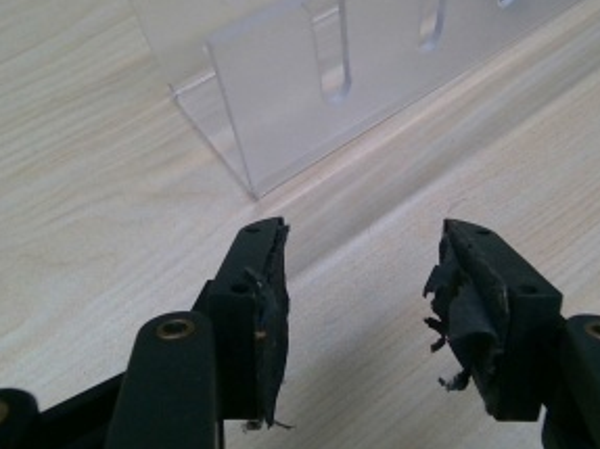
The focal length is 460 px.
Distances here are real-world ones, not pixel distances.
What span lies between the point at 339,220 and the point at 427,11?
73mm

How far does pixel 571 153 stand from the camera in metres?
0.17

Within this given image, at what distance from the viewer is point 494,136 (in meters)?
0.17

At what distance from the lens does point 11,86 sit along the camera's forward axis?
8.05 inches

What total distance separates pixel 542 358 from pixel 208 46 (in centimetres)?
9.4

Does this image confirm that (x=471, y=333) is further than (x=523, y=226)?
No

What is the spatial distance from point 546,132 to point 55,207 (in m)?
0.19

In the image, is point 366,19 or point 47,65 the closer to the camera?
point 366,19

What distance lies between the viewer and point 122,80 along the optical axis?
7.93 inches

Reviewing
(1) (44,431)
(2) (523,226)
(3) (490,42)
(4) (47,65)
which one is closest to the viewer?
(1) (44,431)

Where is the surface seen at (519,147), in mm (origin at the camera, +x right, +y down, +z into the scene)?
(84, -30, 169)

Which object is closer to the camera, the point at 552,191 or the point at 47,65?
the point at 552,191

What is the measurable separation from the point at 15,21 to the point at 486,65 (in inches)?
8.66

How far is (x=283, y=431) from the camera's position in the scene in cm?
12.8

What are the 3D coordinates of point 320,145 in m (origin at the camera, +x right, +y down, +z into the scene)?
(0.008, -0.028, 0.162)

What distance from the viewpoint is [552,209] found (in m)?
0.15

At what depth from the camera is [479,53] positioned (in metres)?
0.18

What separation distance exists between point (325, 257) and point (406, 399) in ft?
0.17

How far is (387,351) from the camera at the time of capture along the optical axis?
0.14 meters

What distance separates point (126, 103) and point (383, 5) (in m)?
0.12

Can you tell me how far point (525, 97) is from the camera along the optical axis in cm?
18.1

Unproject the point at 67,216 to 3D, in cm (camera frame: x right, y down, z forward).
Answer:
(-8.4, -0.3, 16.9)

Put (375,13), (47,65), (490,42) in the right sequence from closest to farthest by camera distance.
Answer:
(375,13) < (490,42) < (47,65)
